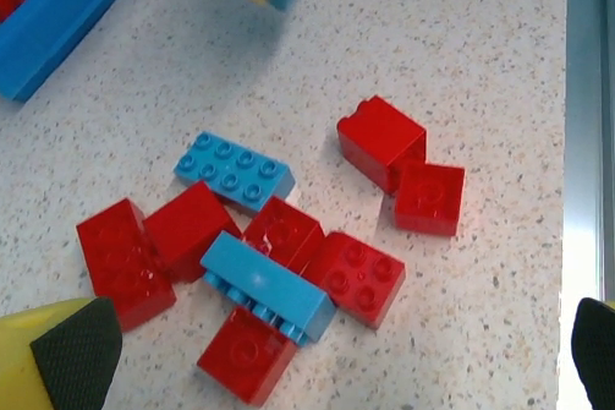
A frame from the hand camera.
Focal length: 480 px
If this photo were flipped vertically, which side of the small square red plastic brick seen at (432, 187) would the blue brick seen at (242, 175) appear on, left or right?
Left.
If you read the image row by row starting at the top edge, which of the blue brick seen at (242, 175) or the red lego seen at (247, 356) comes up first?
The blue brick.
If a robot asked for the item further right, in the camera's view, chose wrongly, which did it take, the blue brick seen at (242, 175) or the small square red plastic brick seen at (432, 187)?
The blue brick.
